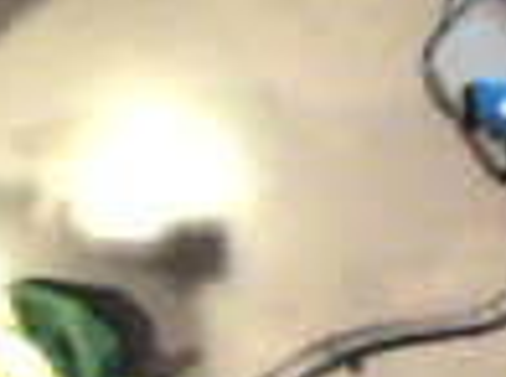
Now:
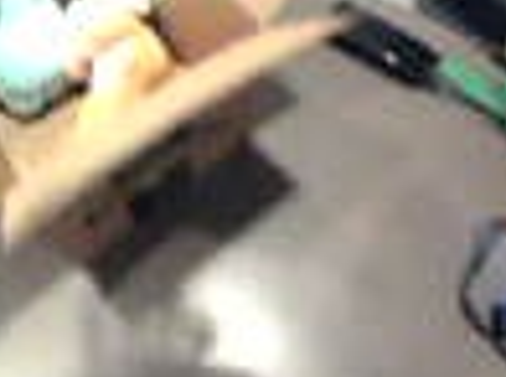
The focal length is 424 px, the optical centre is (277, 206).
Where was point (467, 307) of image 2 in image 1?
[431, 77]
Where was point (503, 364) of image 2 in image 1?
[473, 161]
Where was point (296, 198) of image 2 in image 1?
out of view
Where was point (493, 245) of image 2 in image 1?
[472, 10]
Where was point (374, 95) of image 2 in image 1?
out of view
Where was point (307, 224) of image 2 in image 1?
out of view
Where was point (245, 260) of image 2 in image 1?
out of view
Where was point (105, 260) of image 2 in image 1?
out of view
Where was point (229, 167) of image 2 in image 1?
out of view
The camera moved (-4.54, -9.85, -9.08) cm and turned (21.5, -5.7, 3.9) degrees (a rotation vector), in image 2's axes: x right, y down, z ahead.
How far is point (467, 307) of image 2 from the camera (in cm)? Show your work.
In image 1: (431, 77)
Lens distortion: too large to triangulate
Depth by eye ~ 40.2 cm
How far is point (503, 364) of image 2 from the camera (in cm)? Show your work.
In image 1: (473, 161)
Lens distortion: too large to triangulate
Depth by eye ~ 39.2 cm
